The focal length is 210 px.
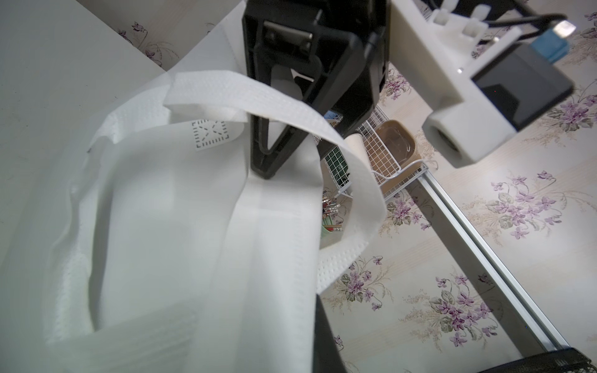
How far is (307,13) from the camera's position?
0.327ft

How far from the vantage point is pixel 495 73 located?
9.8 centimetres

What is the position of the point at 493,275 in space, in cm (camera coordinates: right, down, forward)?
(35.3, 15.5, 38.2)

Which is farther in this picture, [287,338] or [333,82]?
[333,82]

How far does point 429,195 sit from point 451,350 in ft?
0.955

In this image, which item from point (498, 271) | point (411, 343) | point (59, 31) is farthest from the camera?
point (411, 343)

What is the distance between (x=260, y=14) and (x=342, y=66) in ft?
0.159

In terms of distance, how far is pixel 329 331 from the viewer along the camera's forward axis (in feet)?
0.238

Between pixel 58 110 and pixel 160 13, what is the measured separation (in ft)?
1.104

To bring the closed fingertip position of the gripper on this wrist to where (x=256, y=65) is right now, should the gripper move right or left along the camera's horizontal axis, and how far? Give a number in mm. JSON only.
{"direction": "left", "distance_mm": 24}

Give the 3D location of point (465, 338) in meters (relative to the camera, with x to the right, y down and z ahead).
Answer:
(0.324, 0.279, 0.409)

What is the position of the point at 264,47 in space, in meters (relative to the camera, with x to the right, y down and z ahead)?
(-0.019, -0.067, 0.109)

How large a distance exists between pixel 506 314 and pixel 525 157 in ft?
1.003

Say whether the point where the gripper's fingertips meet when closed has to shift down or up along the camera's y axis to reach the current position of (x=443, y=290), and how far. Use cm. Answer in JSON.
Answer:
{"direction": "down", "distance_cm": 16.0}

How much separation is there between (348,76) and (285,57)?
0.112 ft

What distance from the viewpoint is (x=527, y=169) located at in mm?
444

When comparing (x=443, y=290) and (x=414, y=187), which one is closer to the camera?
(x=443, y=290)

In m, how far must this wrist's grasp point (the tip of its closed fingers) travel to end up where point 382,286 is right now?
0.486

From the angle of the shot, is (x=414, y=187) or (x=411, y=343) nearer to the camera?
(x=411, y=343)

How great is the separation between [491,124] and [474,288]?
47.8cm

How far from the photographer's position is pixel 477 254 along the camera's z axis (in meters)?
0.403

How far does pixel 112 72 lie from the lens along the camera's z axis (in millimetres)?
363

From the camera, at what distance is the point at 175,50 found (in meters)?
0.520

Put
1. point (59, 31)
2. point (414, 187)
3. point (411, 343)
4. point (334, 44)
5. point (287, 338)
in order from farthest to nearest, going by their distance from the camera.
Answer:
point (414, 187) > point (411, 343) > point (59, 31) > point (334, 44) > point (287, 338)

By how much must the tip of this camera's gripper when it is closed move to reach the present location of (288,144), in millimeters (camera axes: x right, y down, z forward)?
(-7, -72, 22)

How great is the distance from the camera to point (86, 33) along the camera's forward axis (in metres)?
0.361

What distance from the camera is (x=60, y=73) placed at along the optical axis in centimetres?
28.7
